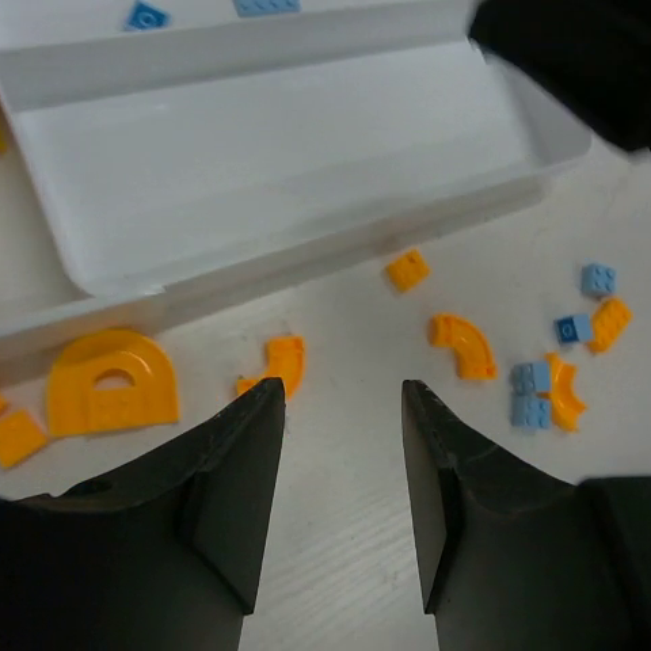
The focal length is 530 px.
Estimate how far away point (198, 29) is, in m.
0.22
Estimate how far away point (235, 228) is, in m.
0.24
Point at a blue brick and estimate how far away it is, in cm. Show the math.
Location: (532, 412)
Opposite edges: (513, 412), (549, 412)
Span in the image = 549 - 513 = 36 px
Real span ≈ 1.9 cm
Depth = focal length · real span / span in the image = 530 · 1.9 / 36 = 28.0 cm
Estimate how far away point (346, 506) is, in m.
0.24
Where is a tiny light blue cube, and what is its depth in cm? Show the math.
Location: (598, 277)
Opposite edges: (597, 297), (600, 265)
Span in the image = √((600 - 597)² + (297 - 265)²) = 32 px
Real span ≈ 1.9 cm
Depth = focal length · real span / span in the image = 530 · 1.9 / 32 = 31.5 cm
